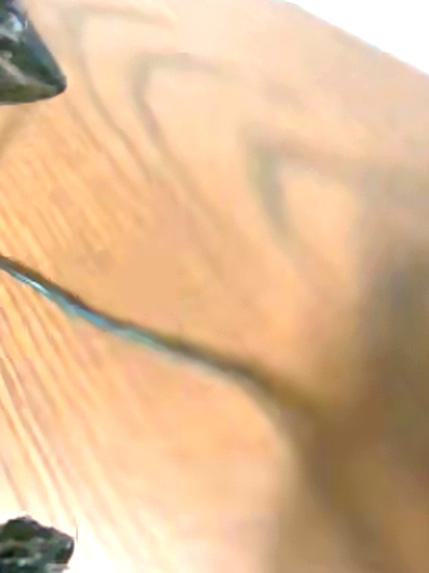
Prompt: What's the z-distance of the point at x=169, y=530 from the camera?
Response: Around 16.8 centimetres.

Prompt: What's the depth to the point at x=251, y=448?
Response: Somewhere near 17.9 centimetres.

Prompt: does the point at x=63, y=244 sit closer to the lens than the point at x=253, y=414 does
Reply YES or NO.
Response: NO

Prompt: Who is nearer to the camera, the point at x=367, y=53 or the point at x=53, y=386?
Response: The point at x=53, y=386, it seems.

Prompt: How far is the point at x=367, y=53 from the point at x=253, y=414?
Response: Roughly 20.6 centimetres in a straight line.

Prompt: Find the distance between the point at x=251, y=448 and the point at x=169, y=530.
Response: roughly 3.9 centimetres

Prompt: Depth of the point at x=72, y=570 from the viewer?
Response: Approximately 16.6 centimetres.

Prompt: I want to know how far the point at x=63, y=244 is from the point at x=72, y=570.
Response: Roughly 14.1 centimetres.

